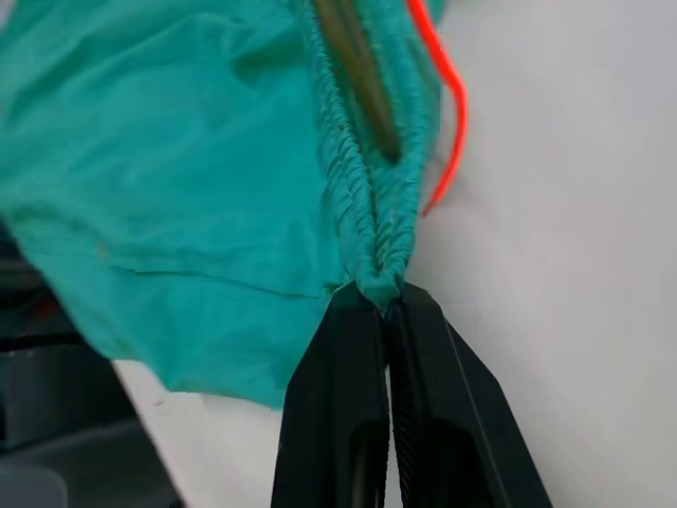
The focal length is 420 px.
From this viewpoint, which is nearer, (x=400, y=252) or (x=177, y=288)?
(x=400, y=252)

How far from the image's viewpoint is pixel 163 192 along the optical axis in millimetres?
189

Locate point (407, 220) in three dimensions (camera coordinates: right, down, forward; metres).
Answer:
(0.015, -0.007, 0.087)

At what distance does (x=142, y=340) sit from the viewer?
0.174 meters

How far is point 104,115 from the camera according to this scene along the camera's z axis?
8.31 inches

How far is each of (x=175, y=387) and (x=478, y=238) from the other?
0.151 metres

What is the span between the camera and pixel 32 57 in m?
0.228

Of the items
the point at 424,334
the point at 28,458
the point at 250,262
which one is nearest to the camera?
the point at 424,334

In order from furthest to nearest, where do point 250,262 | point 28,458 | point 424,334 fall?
point 28,458 → point 250,262 → point 424,334

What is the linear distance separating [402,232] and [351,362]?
32 mm

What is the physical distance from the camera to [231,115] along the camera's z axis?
0.648 feet

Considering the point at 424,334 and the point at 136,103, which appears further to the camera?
the point at 136,103

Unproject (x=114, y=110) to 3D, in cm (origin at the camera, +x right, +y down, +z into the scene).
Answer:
(-11.4, -7.3, 21.1)

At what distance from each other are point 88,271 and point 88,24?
5.52 inches

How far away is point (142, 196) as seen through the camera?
0.623 feet

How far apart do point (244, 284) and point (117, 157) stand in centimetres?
9.9

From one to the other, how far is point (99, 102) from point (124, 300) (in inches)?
4.40

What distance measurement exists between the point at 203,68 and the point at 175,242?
9.6cm

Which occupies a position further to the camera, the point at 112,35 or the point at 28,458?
the point at 28,458

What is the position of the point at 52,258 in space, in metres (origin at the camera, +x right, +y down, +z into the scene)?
(-0.130, 0.002, 0.187)

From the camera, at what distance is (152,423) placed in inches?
6.75

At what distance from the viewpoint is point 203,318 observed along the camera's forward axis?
0.162 meters

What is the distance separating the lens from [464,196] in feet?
0.667
